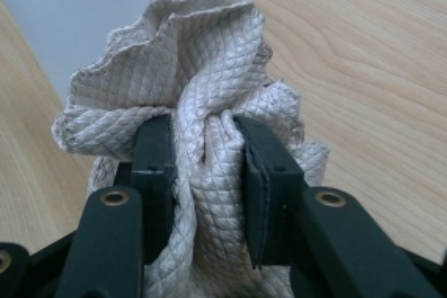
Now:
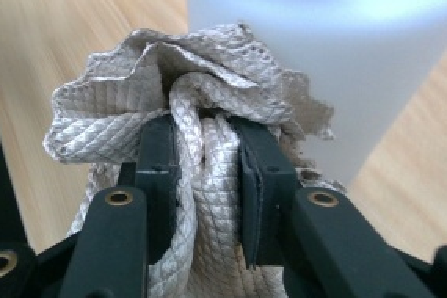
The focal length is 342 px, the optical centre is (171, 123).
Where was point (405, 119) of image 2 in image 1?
[273, 69]
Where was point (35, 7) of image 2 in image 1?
out of view
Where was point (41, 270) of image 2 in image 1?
on the gripper
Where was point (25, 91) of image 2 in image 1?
out of view
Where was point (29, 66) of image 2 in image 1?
out of view
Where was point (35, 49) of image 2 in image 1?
out of view
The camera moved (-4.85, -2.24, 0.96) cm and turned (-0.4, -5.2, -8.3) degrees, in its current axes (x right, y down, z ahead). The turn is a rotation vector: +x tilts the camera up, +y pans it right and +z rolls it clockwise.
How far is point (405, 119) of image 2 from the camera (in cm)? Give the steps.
Match in image 1: (273, 69)
Lens distortion: small
Corrected for the turn = (273, 69) rotated by (0.4, 5.2, 8.3) degrees = (315, 83)
Parallax in x = 315 - 405 = -90 px
Pixels from centre = 315 - 171 = 144 px
Depth = (focal length * move right - pixels from centre * move ahead) / parallax = (342 * (-4.85) - 144 * 0.96) / (-90) = (-1658.7 - 138.24) / (-90) = -1796.94 / (-90) = 20.0 cm
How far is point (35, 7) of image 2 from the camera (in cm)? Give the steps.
Match in image 1: out of view, so can't triangulate
Depth: about 30.2 cm
